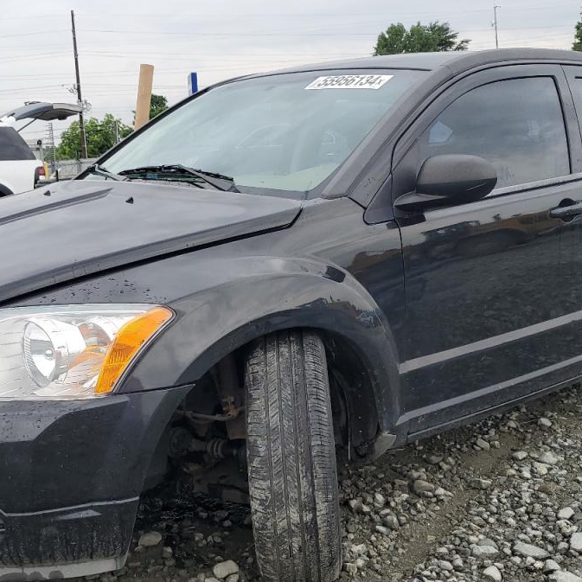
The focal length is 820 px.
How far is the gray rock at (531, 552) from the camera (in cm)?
278.3
